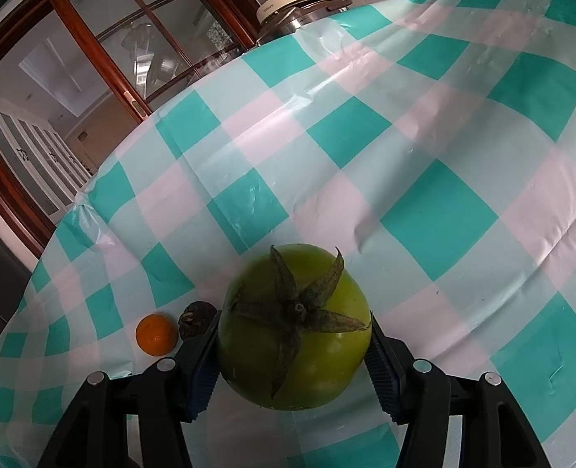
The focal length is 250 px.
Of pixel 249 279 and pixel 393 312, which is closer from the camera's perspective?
pixel 249 279

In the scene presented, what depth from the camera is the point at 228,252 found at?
0.223 meters

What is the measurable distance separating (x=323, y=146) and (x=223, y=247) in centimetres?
12.4

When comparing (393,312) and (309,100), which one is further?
(309,100)

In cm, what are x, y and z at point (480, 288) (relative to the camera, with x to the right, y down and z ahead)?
(10.0, 2.6, 10.3)

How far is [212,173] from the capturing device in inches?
8.77

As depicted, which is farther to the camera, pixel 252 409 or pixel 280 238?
pixel 280 238

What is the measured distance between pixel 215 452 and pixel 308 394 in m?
0.103

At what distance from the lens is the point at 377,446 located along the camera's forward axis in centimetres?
7.8

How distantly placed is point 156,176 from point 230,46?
1.344 metres

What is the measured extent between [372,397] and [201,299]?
0.175 meters

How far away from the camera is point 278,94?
217mm

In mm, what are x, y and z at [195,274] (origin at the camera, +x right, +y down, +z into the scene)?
(-87, 37, 228)

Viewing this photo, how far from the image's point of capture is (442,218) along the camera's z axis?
12.8cm

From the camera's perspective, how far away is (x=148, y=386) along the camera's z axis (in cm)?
5.9

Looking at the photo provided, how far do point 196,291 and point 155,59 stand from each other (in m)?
1.341

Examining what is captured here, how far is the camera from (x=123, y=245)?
0.799ft

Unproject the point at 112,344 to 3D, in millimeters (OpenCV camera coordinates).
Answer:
(-211, 125, 228)

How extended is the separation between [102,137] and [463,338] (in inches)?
175.16

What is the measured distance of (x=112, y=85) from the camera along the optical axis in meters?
0.797

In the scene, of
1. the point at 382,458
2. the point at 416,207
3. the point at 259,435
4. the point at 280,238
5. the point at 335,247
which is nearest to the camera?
the point at 382,458

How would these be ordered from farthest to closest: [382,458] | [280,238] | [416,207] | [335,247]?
[280,238]
[335,247]
[416,207]
[382,458]

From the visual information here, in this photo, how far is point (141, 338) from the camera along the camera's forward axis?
0.189 metres
